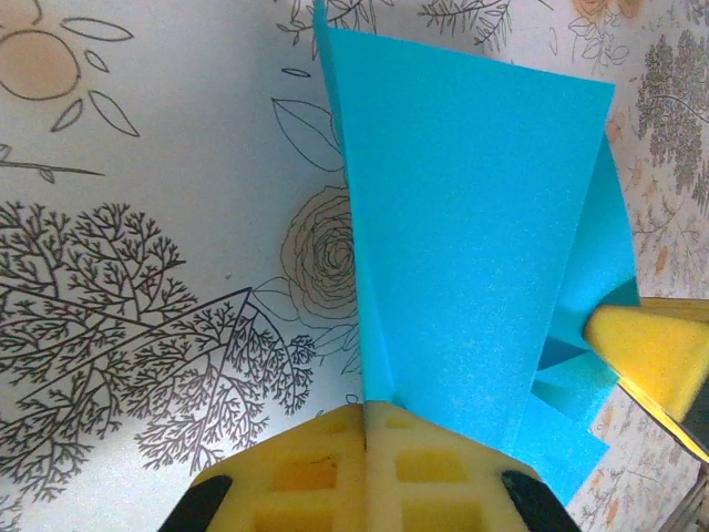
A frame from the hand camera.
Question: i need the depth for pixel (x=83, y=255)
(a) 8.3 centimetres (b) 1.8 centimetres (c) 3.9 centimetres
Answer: (a) 8.3 centimetres

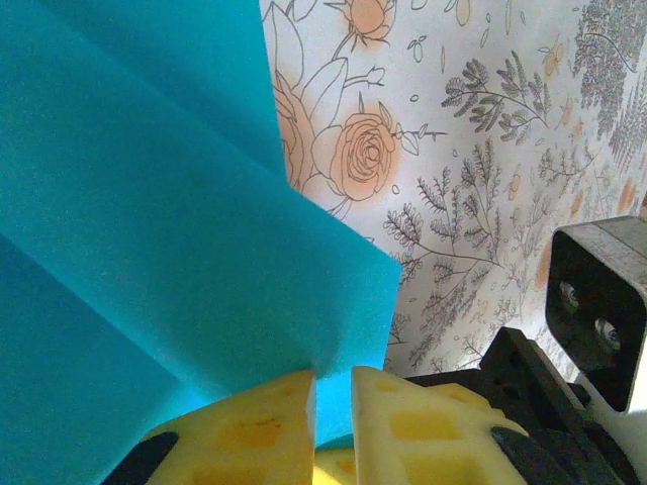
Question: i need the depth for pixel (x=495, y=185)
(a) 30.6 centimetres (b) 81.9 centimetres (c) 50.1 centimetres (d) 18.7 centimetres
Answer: (d) 18.7 centimetres

